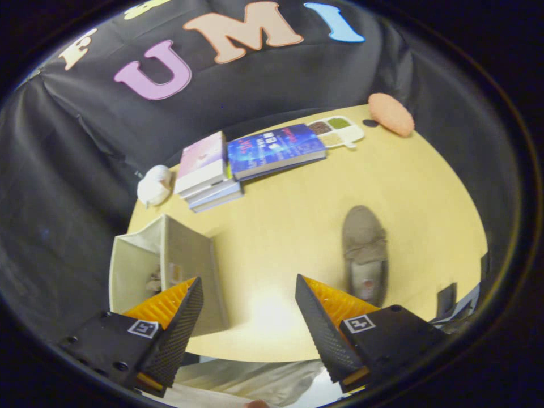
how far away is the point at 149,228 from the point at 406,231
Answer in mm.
528
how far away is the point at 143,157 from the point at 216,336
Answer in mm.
973
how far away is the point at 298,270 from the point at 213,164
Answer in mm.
358
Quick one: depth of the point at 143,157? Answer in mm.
784
